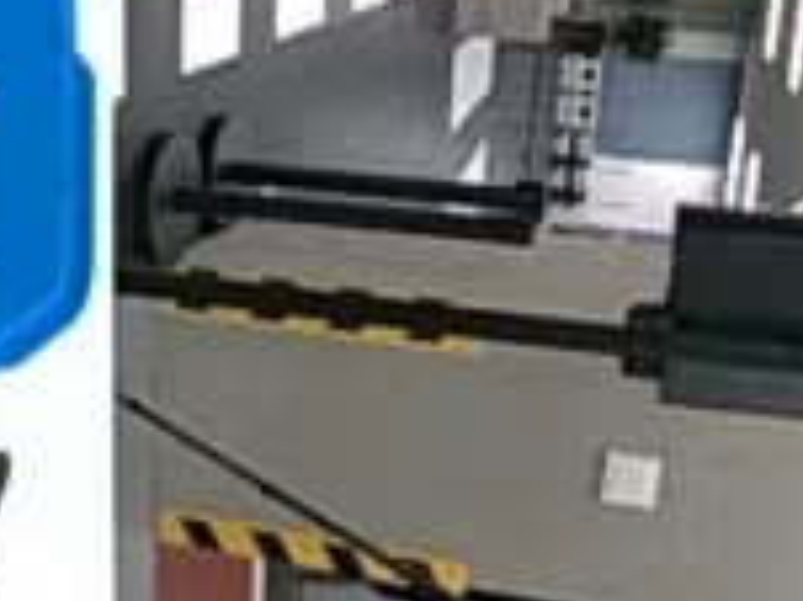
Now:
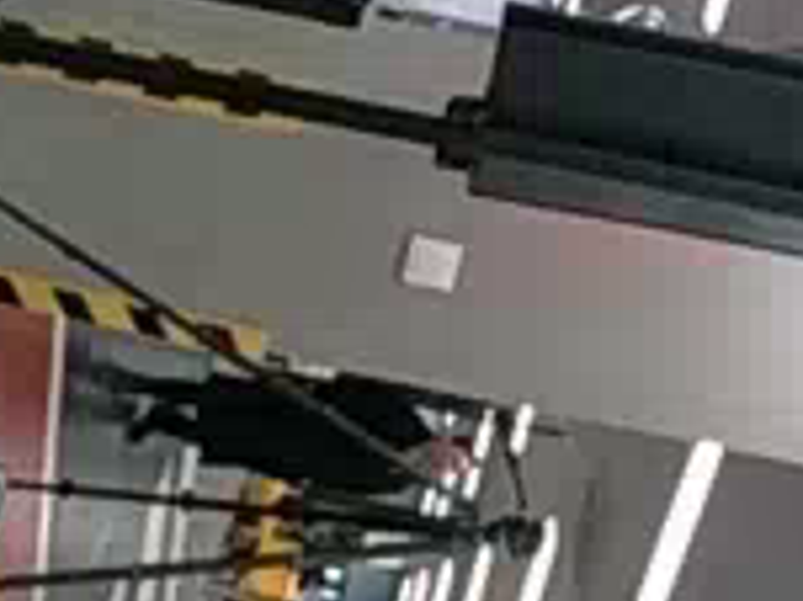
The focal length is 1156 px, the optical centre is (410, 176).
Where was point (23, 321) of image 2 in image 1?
[224, 571]
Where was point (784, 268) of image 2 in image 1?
out of view
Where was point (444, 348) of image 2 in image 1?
[654, 570]
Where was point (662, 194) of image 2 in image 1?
out of view
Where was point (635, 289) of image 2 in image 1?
out of view
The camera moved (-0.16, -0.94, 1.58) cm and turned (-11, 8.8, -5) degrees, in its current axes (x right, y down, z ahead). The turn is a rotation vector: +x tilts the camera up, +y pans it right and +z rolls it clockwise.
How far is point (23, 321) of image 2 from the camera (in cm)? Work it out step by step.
In image 1: (224, 571)
Lens distortion: small
With the camera's turn undone = (224, 571) rotated by (11, -8.8, 5) degrees = (24, 321)
Disparity in x = 24 - 23 = 1 px, too small to triangulate
Estimated depth: about 354.4 cm
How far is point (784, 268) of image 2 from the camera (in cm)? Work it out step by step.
In image 1: out of view, so can't triangulate
Estimated depth: about 270.2 cm
